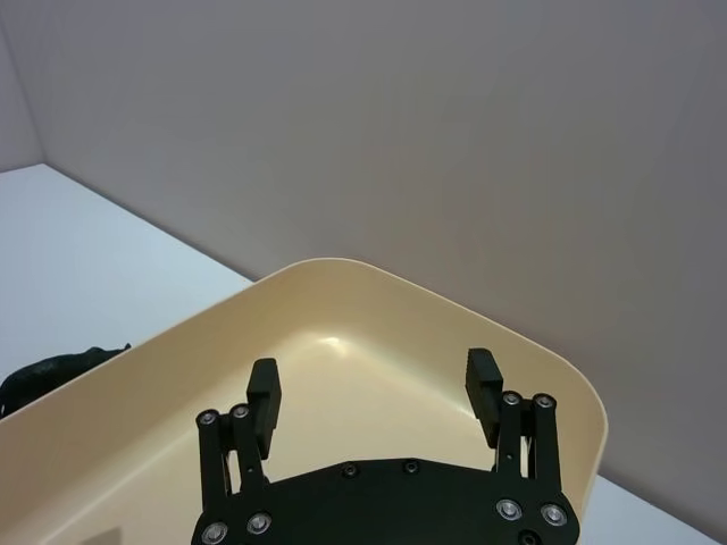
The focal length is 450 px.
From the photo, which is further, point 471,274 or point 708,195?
point 471,274

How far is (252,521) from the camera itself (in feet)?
0.351

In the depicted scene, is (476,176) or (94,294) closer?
(476,176)

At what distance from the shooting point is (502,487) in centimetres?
11.5

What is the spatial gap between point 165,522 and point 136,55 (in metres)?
0.394

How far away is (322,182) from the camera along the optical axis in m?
0.352

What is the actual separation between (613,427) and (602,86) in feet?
0.700

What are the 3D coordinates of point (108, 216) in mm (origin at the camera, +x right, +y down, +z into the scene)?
(-305, -68, 535)

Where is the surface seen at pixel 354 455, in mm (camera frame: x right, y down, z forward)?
(-5, 126, 308)

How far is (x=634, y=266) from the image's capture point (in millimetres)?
238

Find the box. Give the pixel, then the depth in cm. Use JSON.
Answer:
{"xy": [341, 266], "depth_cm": 36.3}

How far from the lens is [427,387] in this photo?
35.1 cm

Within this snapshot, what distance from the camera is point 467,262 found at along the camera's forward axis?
305 mm

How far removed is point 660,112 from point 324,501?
0.704 ft

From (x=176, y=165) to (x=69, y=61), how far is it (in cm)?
17.8

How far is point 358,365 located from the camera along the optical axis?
0.371 metres

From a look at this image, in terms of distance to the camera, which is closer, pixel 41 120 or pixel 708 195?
pixel 708 195

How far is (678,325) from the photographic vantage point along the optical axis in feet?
0.782
